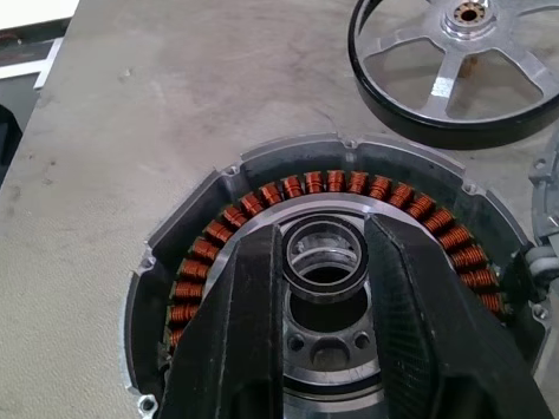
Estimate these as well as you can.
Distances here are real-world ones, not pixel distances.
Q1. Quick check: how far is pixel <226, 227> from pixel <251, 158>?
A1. The distance is about 0.021 m.

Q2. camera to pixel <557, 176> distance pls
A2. The camera is 0.105 m from pixel <557, 176>.

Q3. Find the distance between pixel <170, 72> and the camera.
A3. Approximately 0.216 m.

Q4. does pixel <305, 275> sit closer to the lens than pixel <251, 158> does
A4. Yes

